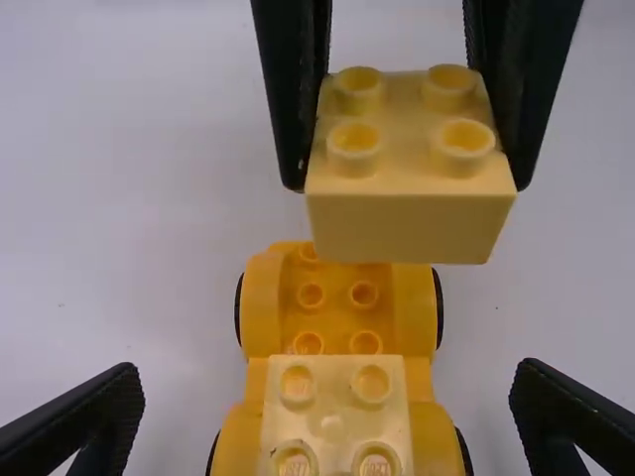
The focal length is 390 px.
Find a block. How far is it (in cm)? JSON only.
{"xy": [409, 183], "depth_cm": 6.0}
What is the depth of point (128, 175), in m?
0.192
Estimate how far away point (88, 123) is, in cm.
22.0
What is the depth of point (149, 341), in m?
0.138
